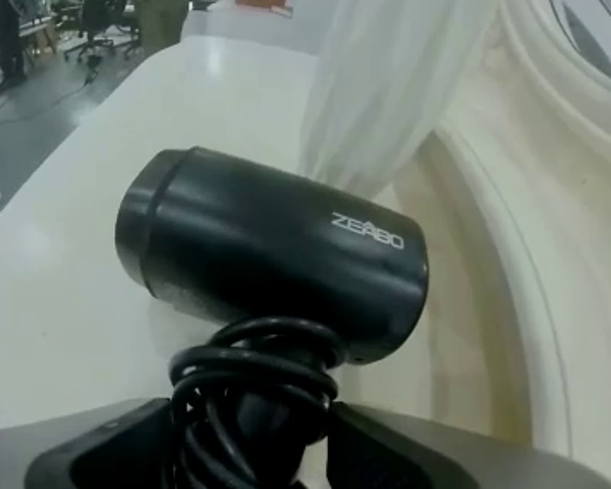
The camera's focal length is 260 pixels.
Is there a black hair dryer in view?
yes
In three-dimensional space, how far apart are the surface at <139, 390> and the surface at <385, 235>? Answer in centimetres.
~14.4 cm
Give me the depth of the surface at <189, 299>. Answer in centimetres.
~10.3 cm
